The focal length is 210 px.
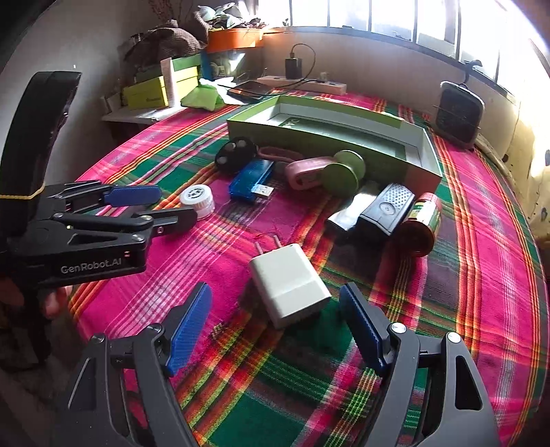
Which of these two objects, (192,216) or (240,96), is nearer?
(192,216)

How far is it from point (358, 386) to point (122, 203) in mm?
219

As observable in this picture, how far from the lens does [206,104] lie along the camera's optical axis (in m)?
0.35

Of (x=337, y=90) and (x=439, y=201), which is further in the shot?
(x=337, y=90)

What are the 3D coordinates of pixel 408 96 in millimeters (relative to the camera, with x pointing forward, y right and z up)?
(435, 397, 395)

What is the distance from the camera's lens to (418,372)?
3.19 inches

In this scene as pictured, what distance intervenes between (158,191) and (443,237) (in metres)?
0.27

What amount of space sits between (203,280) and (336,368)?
9.7 centimetres

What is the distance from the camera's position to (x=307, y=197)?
7.02 inches

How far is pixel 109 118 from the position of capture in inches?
24.11

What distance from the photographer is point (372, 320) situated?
0.08 metres

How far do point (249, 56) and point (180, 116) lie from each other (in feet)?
1.42

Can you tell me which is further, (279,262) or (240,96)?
(240,96)

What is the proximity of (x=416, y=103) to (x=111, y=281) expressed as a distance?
0.75 m

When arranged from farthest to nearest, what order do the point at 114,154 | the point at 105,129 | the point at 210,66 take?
the point at 105,129, the point at 210,66, the point at 114,154

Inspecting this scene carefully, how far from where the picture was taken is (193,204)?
0.499 ft

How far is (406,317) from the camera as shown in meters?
0.10

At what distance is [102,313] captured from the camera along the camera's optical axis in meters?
0.11

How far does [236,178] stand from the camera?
17.6 cm

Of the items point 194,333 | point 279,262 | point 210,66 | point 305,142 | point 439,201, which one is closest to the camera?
point 194,333

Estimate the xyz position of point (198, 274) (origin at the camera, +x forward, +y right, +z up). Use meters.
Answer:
(0.132, -0.050, -0.029)

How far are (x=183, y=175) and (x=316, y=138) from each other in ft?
0.47

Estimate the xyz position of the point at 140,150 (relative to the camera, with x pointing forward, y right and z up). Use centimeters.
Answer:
(27.5, -21.5, 12.9)
